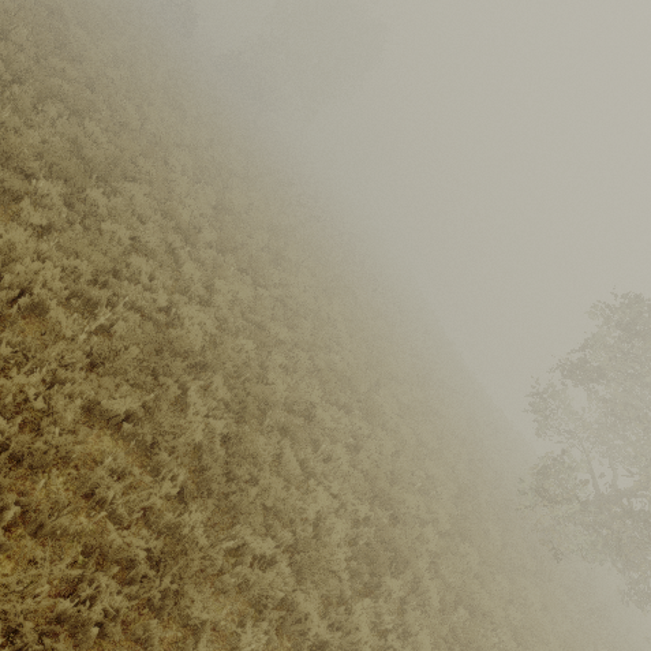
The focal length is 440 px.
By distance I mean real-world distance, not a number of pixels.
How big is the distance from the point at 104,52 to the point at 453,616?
20.0 metres

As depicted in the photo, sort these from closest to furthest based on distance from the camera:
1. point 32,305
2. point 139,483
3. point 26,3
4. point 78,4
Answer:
point 139,483, point 32,305, point 26,3, point 78,4

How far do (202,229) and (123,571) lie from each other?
9063 millimetres

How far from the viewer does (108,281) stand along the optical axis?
7.12 m

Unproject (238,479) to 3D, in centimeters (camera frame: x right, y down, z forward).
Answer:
(-131, 231, 627)

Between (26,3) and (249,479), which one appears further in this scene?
(26,3)

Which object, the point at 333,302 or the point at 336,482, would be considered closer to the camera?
the point at 336,482

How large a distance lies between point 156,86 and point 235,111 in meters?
15.7

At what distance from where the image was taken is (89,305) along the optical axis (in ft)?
21.1

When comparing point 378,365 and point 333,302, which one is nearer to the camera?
point 378,365

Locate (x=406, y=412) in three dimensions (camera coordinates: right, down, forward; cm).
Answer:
(268, 300, 1470)

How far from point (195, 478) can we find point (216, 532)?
3.40 ft

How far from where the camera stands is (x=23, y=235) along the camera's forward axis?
5801 millimetres

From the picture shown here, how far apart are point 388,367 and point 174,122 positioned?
12097mm

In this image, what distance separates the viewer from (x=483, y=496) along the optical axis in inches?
612

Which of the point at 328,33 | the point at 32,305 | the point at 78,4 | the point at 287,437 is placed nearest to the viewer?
the point at 32,305

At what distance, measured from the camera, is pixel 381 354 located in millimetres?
17527

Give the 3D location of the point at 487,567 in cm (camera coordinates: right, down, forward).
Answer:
(406, 610, 1079)

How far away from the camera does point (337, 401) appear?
11298 mm

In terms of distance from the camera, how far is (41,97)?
931 centimetres

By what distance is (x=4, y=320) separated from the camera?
5.20 meters
